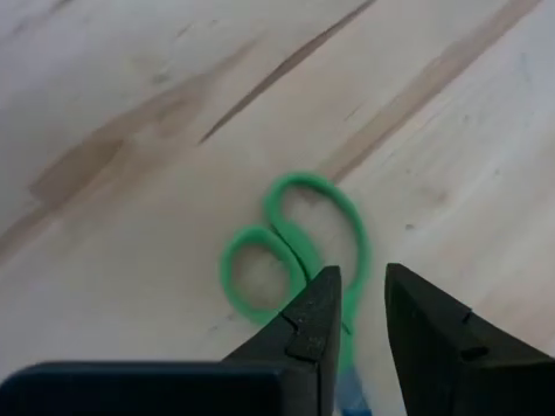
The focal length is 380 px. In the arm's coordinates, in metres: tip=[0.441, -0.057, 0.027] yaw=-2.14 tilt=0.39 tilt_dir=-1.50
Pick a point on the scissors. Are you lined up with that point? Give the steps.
Scissors: at (284, 238)
Spot straight below the gripper: (322, 252)
Gap right in the picture ≈ -0.015 m
Gap up in the picture ≈ 0.006 m
Picture right, in the arm's axes = (cos(yaw), sin(yaw)) = (cos(-2.14), sin(-2.14)) = (-0.539, -0.842)
Picture up, in the arm's axes = (-sin(yaw), cos(yaw)) = (0.842, -0.539)
Move = gap right * picture right + gap up * picture up = -0.015 * (-0.539, -0.842) + 0.006 * (0.842, -0.539) = (0.013, 0.009) m
New position = tip + move = (0.441, -0.057) + (0.013, 0.009) = (0.454, -0.048) m
Distance to move = sqrt(0.013^2 + 0.009^2) = 0.016 m
Lined up (within 0.02 m)? 0.016 < 0.02, so yes
